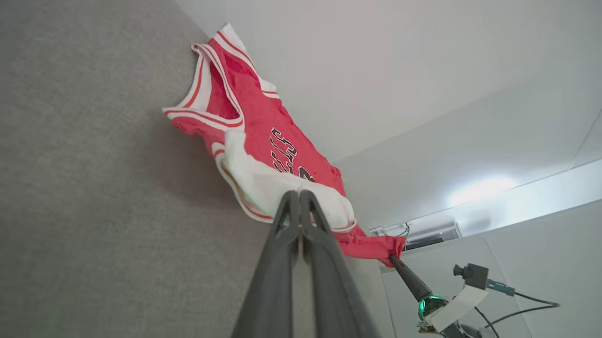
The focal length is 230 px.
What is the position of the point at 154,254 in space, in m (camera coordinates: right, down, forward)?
(-0.100, 0.064, 0.158)

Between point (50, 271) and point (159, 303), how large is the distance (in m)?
0.064

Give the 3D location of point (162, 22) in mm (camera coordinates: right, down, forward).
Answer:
(-156, -160, 259)

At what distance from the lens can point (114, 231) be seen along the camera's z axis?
0.144 m

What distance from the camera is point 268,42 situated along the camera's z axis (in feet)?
1.674

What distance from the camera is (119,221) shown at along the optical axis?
5.83 inches

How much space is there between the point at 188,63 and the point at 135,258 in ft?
0.698

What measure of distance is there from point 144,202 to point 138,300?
63 mm

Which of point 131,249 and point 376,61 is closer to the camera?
point 131,249

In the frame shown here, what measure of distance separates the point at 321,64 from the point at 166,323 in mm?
560

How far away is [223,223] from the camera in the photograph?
21.4 centimetres

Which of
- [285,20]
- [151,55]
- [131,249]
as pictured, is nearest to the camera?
[131,249]

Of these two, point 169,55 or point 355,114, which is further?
point 355,114

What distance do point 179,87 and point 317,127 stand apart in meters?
0.533

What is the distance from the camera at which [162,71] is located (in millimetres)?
228

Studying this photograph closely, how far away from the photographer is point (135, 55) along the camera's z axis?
8.20 inches

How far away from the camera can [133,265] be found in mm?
146

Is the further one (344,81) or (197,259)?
(344,81)

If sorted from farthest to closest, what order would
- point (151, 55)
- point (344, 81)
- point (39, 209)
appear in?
point (344, 81) > point (151, 55) > point (39, 209)

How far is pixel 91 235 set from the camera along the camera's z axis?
0.133 metres

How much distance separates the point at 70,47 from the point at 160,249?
0.536ft

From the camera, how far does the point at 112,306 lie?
0.428ft

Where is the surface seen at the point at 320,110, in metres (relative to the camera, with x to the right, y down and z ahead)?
(0.061, -0.153, 0.682)
